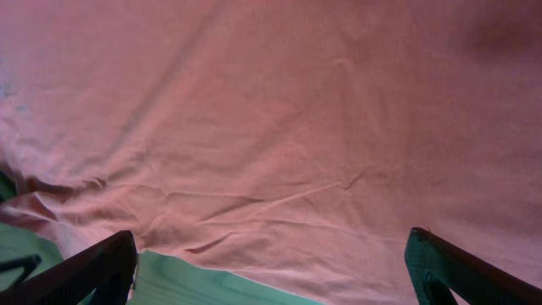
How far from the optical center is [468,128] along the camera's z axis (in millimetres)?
153

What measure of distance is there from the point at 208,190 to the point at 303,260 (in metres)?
0.107

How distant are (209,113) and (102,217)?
0.248 meters

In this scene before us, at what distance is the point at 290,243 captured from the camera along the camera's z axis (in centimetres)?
24.2

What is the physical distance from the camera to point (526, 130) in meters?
0.143

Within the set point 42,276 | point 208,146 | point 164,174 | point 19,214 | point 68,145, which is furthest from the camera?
point 19,214

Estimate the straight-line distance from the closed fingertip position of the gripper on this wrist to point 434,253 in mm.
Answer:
51

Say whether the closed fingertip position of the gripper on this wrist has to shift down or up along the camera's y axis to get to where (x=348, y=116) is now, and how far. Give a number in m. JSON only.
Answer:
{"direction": "up", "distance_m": 0.057}

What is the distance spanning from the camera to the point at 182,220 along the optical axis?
291 millimetres

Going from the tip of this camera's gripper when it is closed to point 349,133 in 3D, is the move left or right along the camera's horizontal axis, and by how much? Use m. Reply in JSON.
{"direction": "right", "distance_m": 0.054}

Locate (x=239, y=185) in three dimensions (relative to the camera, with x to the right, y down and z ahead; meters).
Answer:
(-0.025, 0.030, 0.240)

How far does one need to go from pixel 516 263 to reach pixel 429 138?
98mm

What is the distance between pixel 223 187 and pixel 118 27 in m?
0.160

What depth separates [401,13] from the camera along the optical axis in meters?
0.145

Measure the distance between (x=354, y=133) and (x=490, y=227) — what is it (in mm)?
101

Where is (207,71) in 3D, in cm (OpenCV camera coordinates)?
(-4.6, -6.0, 20.7)

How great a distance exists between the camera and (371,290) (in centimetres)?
22.6

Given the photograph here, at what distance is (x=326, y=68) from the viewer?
0.171 m

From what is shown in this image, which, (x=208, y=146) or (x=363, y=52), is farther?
(x=208, y=146)

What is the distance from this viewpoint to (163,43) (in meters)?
0.213

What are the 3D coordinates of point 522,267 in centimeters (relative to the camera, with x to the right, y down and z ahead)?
(15.9, 7.3, 17.1)

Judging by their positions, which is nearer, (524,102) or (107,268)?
(107,268)

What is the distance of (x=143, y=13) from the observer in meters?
0.210

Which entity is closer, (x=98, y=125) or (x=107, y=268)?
(x=107, y=268)

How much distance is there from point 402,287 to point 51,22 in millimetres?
384

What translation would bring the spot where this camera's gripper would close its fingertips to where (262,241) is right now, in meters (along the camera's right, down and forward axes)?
(-0.005, 0.049, 0.160)

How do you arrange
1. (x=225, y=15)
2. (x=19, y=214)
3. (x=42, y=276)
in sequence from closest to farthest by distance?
(x=42, y=276) < (x=225, y=15) < (x=19, y=214)
